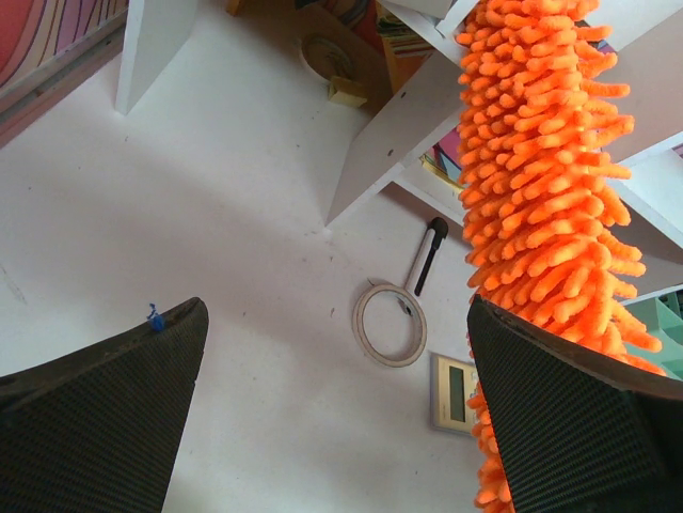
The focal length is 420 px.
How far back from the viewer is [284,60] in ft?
1.855

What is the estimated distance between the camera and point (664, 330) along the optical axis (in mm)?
688

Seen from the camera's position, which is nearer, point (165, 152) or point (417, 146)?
point (417, 146)

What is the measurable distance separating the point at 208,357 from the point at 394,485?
0.219 metres

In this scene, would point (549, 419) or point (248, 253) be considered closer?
point (549, 419)

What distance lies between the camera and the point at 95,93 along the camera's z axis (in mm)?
405

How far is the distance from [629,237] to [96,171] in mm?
599

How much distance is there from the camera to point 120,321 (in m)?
0.338

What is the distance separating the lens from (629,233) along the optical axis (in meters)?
0.521

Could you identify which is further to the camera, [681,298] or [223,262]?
[681,298]

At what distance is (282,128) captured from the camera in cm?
51.4

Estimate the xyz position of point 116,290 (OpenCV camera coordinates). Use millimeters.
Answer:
(-187, 28, 346)

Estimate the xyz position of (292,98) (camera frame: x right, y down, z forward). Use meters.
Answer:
(-0.064, -0.204, 0.544)

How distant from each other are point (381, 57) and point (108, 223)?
0.521 m

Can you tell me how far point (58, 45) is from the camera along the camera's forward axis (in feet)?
1.380

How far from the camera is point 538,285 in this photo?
0.663 ft

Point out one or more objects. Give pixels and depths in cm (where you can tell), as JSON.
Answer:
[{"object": "duster", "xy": [544, 183], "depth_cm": 21.5}, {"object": "tape ring", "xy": [392, 324]}, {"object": "shelf boards", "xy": [401, 118], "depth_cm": 43.3}]

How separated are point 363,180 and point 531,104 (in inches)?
9.04
